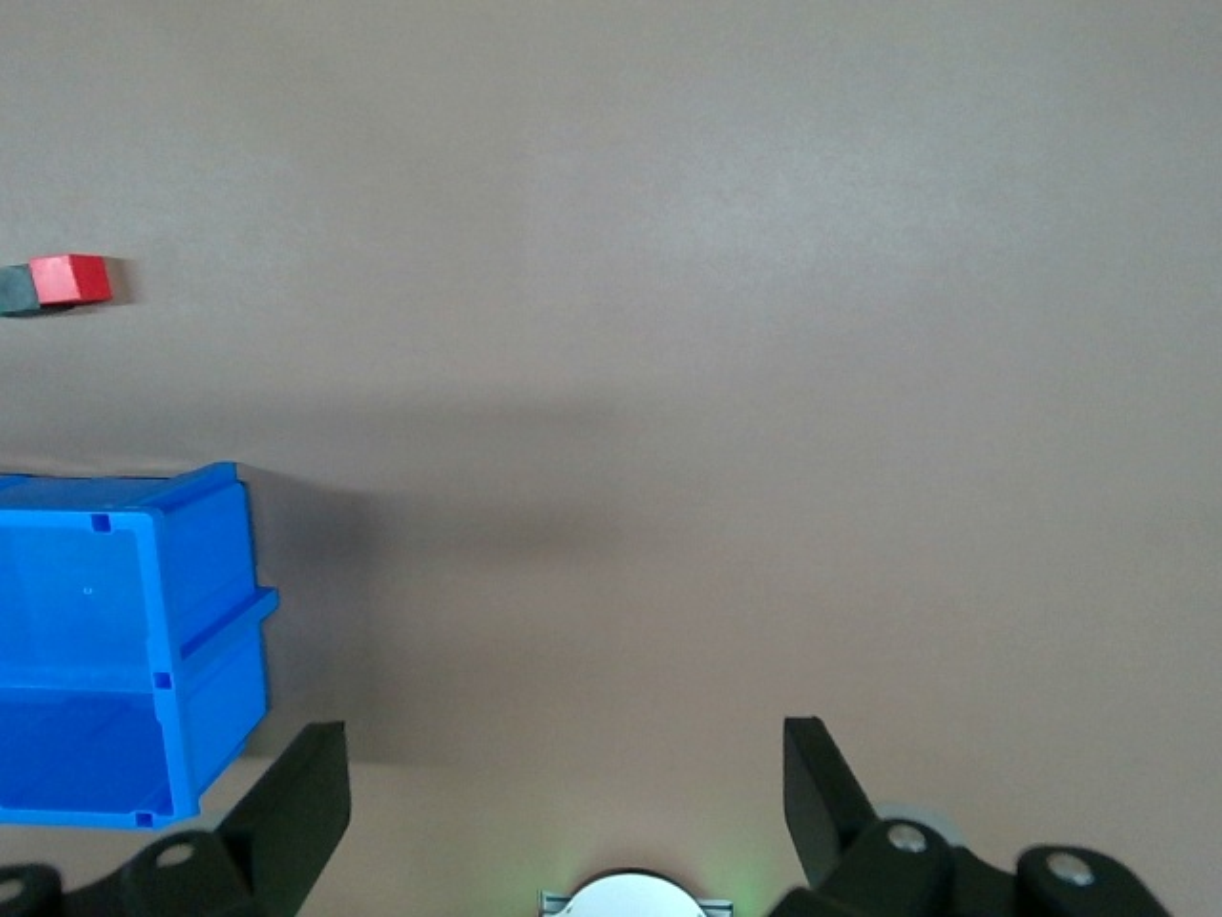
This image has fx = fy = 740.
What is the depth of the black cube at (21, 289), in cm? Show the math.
Real size ≈ 4.1 cm
Edge pixels: (21, 264), (21, 316)
Apparent size = 316 − 264 = 52 px
Depth = focal length × real size / apparent size = 740 × 4.1 / 52 = 58.3 cm
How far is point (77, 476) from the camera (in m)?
0.654
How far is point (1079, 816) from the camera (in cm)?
66.6
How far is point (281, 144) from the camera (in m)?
0.575
